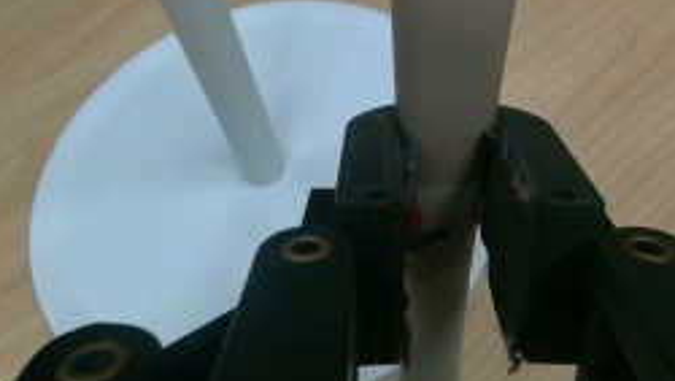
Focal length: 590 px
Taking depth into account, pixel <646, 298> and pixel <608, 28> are two hundred seventy millimetres apart.
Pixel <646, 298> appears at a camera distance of sixty-two millimetres.
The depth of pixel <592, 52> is two hundred eighty-four millimetres.
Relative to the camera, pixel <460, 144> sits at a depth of ninety-five millimetres.
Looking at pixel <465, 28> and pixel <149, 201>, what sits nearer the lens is pixel <465, 28>.
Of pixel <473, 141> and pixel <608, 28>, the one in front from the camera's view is pixel <473, 141>.
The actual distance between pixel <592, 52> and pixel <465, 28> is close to two hundred thirty-eight millimetres.
